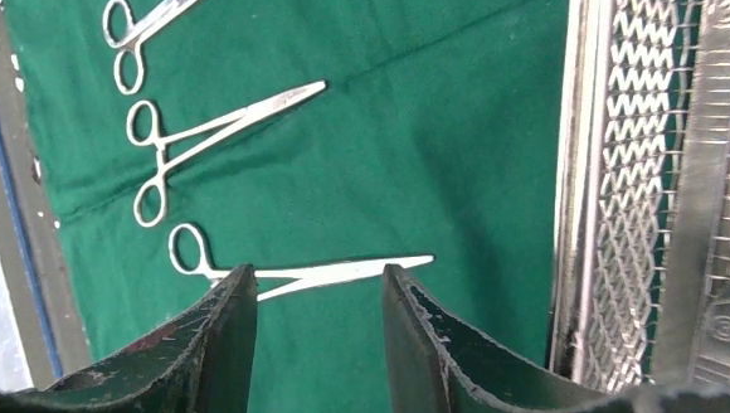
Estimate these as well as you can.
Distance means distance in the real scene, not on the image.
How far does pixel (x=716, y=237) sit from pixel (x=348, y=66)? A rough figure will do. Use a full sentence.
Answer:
The segment joining pixel (x=348, y=66) and pixel (x=716, y=237) has a length of 126 millimeters.
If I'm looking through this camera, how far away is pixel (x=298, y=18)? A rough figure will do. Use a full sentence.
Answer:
The camera is separated from pixel (x=298, y=18) by 209 millimeters.
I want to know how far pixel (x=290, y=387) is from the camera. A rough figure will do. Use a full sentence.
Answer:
Pixel (x=290, y=387) has a depth from the camera of 247 millimeters.
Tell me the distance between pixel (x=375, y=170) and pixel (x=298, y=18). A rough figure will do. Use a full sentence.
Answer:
As the crow flies, pixel (x=375, y=170) to pixel (x=298, y=18) is 68 millimeters.
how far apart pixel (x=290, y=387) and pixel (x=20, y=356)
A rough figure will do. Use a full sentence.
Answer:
The 3D distance between pixel (x=290, y=387) and pixel (x=20, y=356) comes to 333 millimeters.
